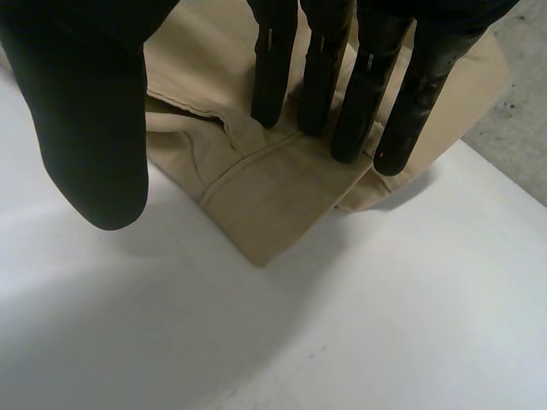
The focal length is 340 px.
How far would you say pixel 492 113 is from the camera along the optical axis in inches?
19.88

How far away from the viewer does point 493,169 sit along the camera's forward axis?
1.609 ft

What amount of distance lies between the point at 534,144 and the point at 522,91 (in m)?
0.08

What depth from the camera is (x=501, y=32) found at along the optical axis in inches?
18.80

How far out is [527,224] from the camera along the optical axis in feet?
1.37

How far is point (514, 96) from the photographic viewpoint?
484 millimetres

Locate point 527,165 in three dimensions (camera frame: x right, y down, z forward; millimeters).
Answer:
(380, -55, 493)

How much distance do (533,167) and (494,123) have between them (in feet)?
0.28

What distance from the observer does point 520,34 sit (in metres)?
0.47

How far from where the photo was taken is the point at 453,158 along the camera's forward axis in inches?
18.07

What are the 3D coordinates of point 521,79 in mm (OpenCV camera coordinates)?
(358, -176, 475)

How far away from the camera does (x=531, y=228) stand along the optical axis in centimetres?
41.5

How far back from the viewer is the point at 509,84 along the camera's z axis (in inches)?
19.05

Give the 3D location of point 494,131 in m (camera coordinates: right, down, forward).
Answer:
(0.342, -0.109, 0.509)

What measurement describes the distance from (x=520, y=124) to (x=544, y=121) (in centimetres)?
2.7
